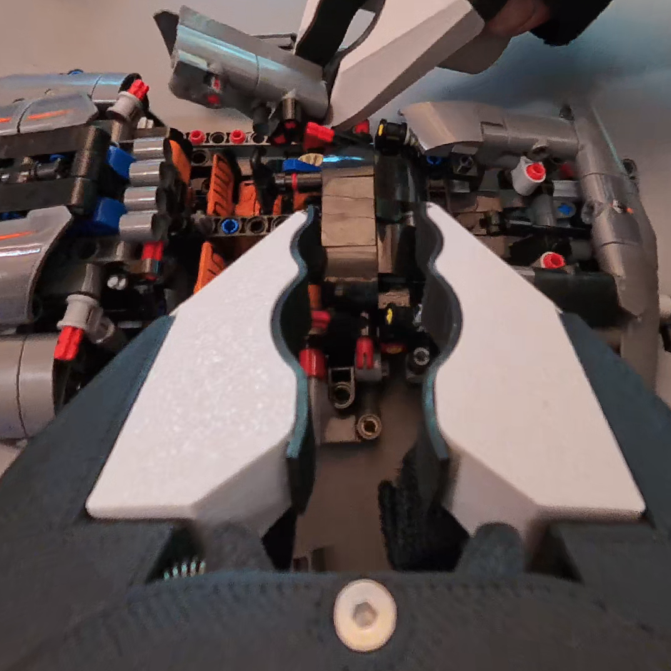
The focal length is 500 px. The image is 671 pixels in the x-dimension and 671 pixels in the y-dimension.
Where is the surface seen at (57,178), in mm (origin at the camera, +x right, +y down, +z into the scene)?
(-67, -40, 124)

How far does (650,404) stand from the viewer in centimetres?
7.5

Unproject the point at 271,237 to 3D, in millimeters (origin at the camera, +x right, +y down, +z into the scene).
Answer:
(-14, -24, 116)

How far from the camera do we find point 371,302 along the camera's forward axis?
136 millimetres

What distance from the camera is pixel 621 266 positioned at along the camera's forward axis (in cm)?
13.3

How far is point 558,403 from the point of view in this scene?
0.250 feet

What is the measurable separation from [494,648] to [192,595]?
0.097 feet

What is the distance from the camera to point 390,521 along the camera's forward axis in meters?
0.155

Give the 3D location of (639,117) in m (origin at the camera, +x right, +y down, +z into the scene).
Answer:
(0.132, -0.095, 0.198)

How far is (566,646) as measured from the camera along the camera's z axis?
0.165 ft

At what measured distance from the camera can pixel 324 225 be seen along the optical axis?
14.0 cm

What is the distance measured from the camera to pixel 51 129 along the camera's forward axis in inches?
5.06

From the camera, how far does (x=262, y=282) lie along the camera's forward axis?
0.336 ft
